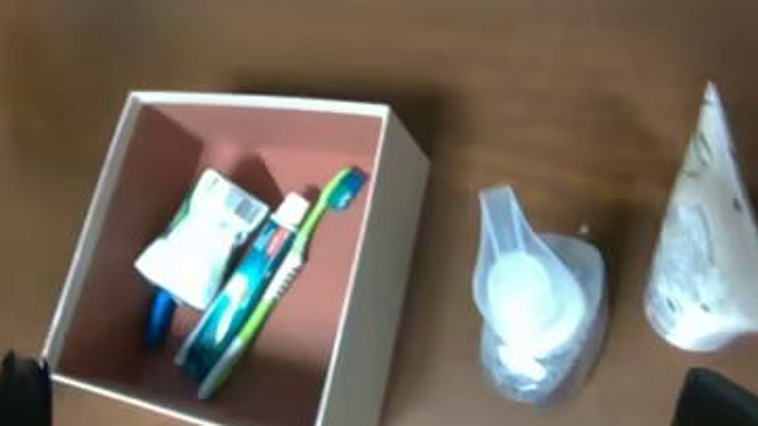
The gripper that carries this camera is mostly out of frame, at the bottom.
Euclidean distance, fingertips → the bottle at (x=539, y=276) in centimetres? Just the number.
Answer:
19.2
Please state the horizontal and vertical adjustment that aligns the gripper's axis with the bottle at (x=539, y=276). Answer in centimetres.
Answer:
7.2 to the right and 8.1 down
